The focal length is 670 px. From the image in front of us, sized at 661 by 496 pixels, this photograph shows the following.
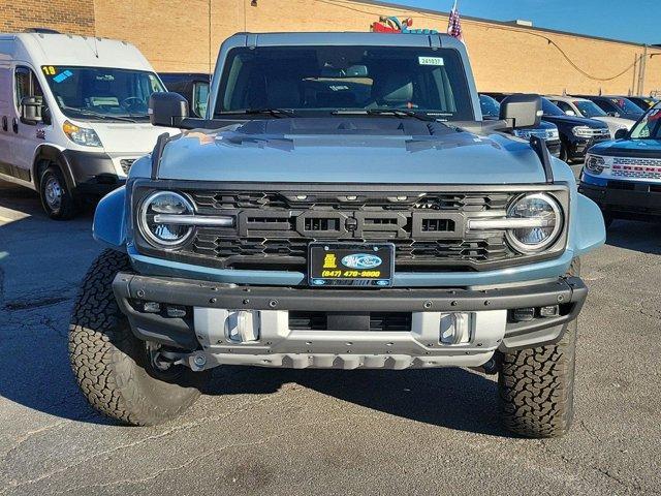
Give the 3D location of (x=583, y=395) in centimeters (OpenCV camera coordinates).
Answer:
(143, 83, 382)

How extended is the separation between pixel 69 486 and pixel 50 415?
0.71 meters

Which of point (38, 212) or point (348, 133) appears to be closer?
point (348, 133)

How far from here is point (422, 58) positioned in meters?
4.41

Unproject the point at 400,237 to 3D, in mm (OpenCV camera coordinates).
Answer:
(277, -43, 2682)

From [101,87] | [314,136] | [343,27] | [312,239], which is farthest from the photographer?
[343,27]

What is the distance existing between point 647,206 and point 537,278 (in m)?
5.55

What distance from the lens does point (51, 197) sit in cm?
909

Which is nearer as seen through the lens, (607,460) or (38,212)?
(607,460)

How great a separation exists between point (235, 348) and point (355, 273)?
0.57 m

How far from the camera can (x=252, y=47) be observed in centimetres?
448

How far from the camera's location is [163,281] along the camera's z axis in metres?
2.72

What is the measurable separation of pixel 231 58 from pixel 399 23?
29273mm

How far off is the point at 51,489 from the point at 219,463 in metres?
0.72

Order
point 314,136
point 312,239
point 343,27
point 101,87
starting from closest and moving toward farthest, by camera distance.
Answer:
point 312,239, point 314,136, point 101,87, point 343,27

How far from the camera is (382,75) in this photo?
4.32 meters

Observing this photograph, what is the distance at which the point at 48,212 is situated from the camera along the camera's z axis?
30.0 ft

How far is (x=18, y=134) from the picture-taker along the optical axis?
9562 mm

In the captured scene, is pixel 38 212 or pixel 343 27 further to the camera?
pixel 343 27

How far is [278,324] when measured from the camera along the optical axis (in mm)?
2645

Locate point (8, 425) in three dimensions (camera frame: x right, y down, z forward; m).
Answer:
(-1.62, 0.89, 3.41)

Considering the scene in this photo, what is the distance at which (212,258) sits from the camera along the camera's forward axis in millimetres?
2729

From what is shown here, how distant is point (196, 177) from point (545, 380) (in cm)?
180
